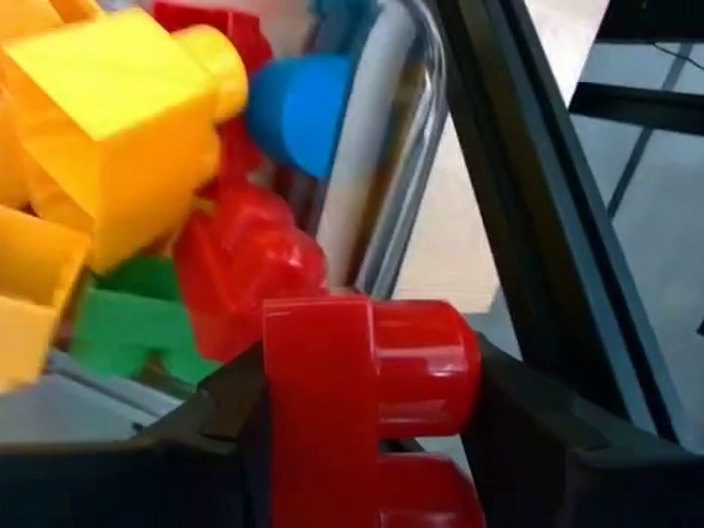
| the red block at pixel [365, 404] vs the point at [343, 144] farther | the point at [343, 144] |
| direct distance the point at [342, 170]–the red block at pixel [365, 404] | 151 millimeters |
| line length the point at [477, 477] to the point at [273, 263] | 72 millimeters |
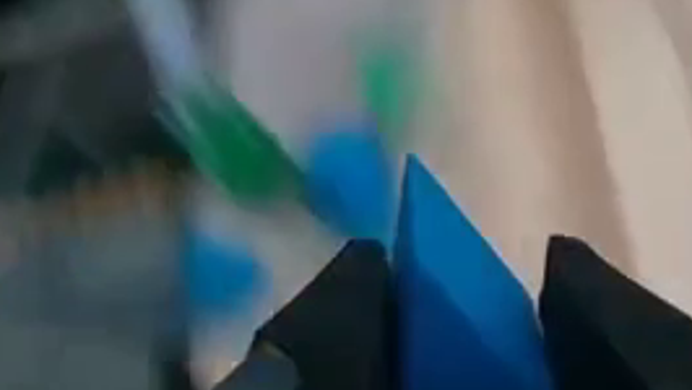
| the point at [27, 19] vs the blue block at pixel [459, 354] farther | the point at [27, 19] |
| direct distance the blue block at pixel [459, 354]–the point at [27, 19] | 483 millimeters |
| line length the point at [586, 219] to the point at [388, 313] | 249 millimeters |
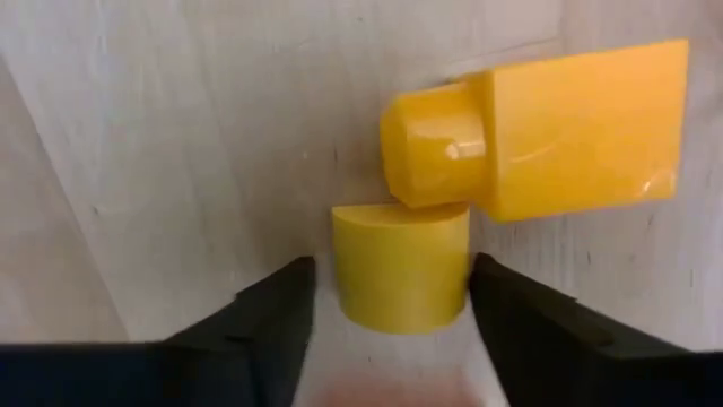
| the point at [133, 335] vs the larger yellow block at pixel [576, 126] farther | the point at [133, 335] |
| direct distance the small yellow block at pixel [398, 271]–the larger yellow block at pixel [576, 126] | 46 millimeters |
| line length the point at [506, 291] to the point at [432, 348] | 44 millimeters |
